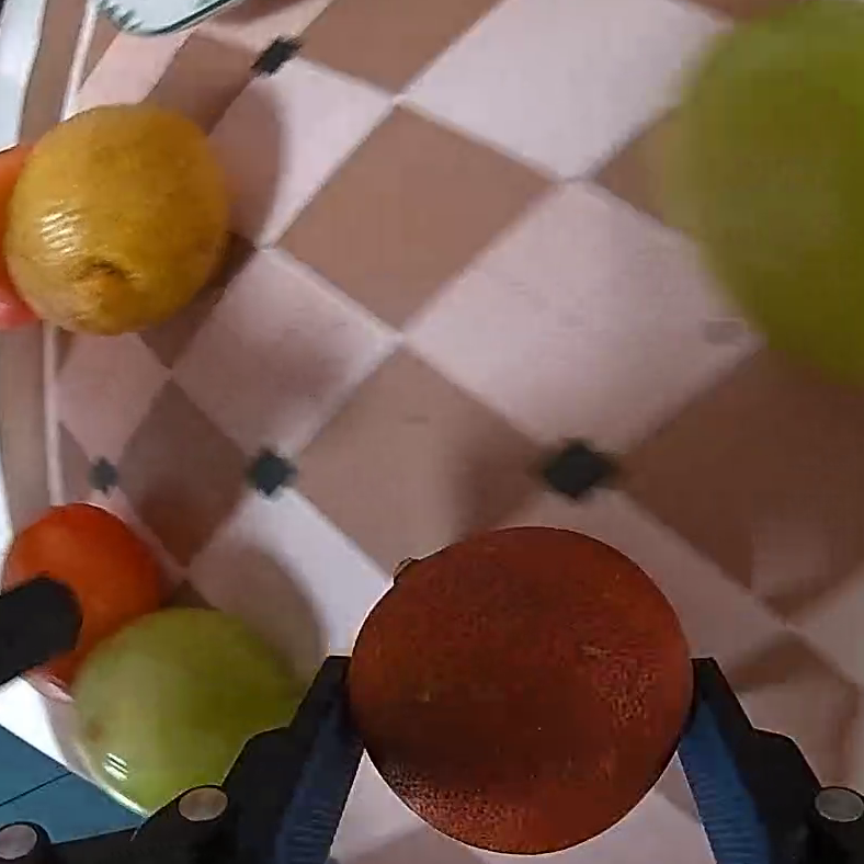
I need the width of the red-brown fruit @ (520, 685). I need it in millimeters.
Answer: 51 mm
